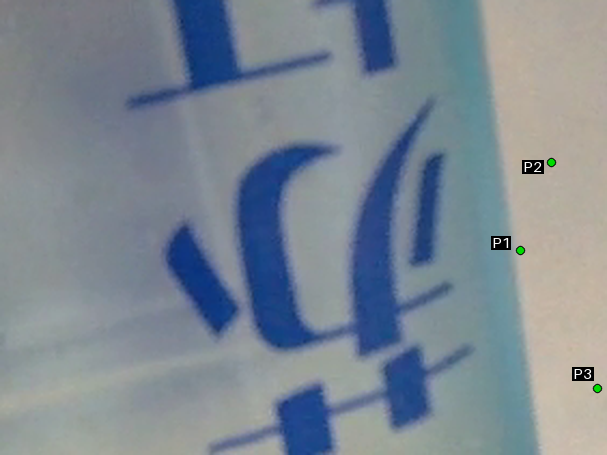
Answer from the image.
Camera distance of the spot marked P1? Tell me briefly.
Somewhere near 331 millimetres.
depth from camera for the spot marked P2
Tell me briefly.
358 millimetres or so.
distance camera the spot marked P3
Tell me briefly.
Looks like 331 millimetres.
